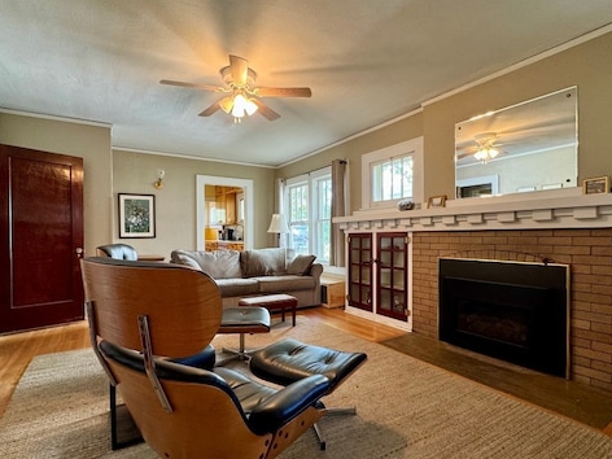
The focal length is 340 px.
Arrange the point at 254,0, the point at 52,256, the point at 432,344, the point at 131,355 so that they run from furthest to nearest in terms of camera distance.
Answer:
the point at 52,256 → the point at 432,344 → the point at 254,0 → the point at 131,355

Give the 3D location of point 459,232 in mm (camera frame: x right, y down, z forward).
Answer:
(1521, 42, 3298)

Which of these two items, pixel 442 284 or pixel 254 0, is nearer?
pixel 254 0

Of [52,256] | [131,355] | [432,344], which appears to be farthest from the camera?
[52,256]

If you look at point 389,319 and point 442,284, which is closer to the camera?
point 442,284

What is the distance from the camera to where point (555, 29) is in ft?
8.03

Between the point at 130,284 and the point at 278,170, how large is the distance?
20.6 ft

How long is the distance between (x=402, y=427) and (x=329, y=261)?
3780 millimetres

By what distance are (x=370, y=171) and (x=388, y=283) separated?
159cm

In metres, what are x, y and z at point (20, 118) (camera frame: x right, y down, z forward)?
(-3.39, -1.30, 4.06)

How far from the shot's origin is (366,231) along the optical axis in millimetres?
4468

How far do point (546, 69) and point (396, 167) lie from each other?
1857 mm

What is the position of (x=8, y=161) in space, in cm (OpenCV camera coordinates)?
(-319, -72, 365)

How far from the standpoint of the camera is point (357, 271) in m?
4.65

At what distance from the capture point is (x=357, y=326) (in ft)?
13.1

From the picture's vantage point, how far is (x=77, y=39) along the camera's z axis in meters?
2.57

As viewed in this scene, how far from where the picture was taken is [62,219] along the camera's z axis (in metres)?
4.00

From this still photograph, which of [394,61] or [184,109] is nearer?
[394,61]

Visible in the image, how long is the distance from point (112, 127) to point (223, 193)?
16.6 feet

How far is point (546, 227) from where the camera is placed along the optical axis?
8.63ft

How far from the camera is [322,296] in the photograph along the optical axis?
5.15m

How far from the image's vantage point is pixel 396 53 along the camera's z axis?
2764 millimetres

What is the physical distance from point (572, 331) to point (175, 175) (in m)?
5.93
